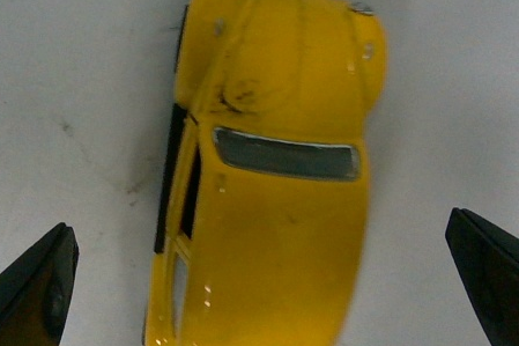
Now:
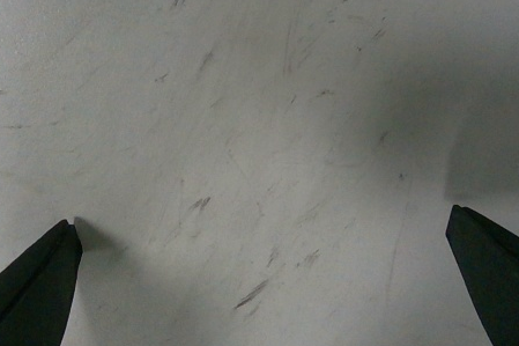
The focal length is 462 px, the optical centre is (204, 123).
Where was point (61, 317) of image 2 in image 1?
on the gripper
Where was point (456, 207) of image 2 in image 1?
on the gripper
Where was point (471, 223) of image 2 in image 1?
on the gripper
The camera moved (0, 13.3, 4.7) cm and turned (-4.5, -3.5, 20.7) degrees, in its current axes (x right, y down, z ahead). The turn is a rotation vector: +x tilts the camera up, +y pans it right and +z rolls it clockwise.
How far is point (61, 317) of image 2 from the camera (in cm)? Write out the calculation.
Match in image 1: it moves with the camera, so can't triangulate
Depth: about 8.7 cm
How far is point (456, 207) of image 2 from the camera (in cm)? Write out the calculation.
Match in image 1: it moves with the camera, so can't triangulate
Depth: about 9.3 cm
